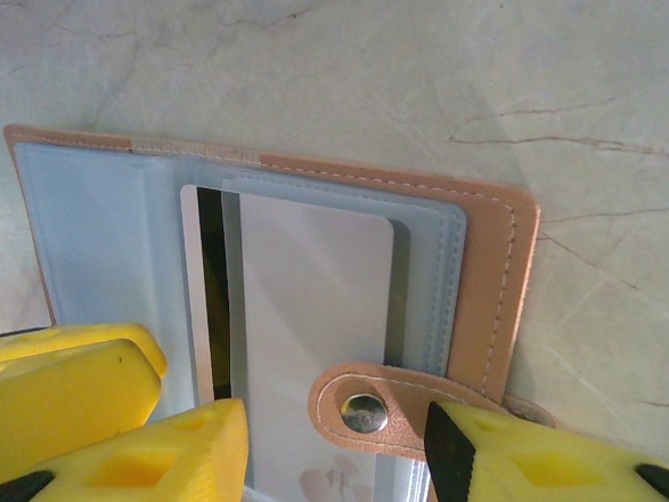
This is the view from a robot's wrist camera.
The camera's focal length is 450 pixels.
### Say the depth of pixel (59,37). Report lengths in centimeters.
Depth: 13.1 centimeters.

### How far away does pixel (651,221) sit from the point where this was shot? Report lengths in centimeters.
About 6.7 centimeters.

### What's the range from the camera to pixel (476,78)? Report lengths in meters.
It's about 0.075 meters away.

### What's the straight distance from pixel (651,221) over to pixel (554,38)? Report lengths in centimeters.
About 3.1 centimeters, straight-line.

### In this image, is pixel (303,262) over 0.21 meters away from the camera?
no

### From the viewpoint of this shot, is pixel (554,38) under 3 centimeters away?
no

